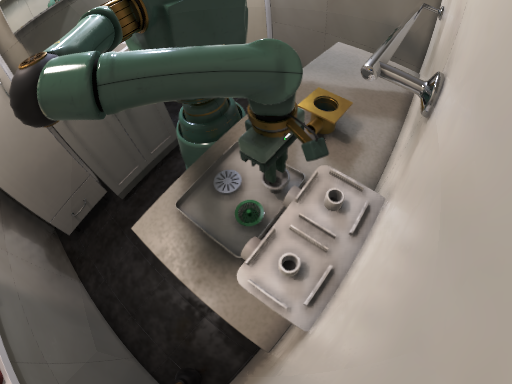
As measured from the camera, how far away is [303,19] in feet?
4.132

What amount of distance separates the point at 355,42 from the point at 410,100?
84.8 cm

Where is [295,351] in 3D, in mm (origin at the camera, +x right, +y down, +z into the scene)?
(30, 122, 150)

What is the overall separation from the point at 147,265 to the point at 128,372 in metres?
0.613

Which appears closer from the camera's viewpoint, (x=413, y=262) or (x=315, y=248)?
(x=413, y=262)

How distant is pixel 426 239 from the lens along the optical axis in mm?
60

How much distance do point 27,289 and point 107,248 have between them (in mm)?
657

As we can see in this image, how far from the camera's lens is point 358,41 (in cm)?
115.5

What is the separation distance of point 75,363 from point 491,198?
3.625 feet

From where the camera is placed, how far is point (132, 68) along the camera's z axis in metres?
0.181

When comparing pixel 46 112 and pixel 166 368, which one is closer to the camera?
pixel 46 112

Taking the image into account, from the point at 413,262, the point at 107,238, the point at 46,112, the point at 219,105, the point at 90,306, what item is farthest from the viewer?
the point at 107,238

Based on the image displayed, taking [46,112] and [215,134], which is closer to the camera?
[46,112]

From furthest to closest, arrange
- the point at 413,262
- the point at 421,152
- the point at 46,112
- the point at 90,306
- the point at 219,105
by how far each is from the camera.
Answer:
the point at 90,306 > the point at 219,105 > the point at 46,112 > the point at 421,152 > the point at 413,262

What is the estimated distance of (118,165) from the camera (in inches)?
49.22

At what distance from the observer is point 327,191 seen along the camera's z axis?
21.4 cm

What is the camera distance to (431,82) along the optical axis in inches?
5.91

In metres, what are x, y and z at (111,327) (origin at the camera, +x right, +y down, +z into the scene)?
(-0.822, 0.771, 1.008)

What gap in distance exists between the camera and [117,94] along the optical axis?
0.186 meters

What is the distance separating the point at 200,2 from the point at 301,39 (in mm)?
1239

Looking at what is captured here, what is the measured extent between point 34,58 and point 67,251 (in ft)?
5.492

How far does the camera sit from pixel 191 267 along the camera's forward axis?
42.0 cm

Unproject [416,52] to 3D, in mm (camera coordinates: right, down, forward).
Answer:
(913, -794, 954)
